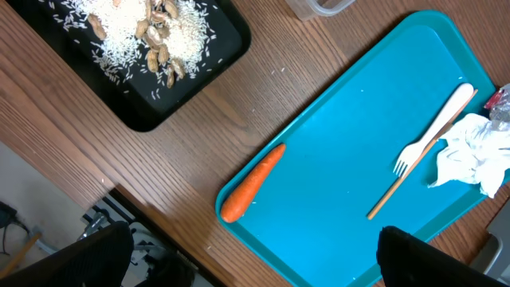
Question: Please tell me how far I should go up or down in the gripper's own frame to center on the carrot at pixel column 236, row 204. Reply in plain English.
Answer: The gripper's vertical error to the carrot at pixel column 236, row 204, expressed in its own frame, is 16.1 cm down.

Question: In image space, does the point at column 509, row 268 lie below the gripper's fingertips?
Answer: Yes.

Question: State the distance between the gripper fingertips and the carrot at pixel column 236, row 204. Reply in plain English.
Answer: The distance separating the carrot at pixel column 236, row 204 from the fingertips is 27.0 cm.

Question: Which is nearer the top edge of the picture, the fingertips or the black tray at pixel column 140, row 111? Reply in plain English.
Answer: The black tray at pixel column 140, row 111 is closer to the top edge than the fingertips.

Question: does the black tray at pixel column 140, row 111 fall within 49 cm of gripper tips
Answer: Yes

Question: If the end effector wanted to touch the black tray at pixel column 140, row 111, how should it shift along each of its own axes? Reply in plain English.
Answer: In the tool frame, the offset from the fingertips to the black tray at pixel column 140, row 111 is 15.3 cm left, 3.9 cm down and 25.5 cm forward.

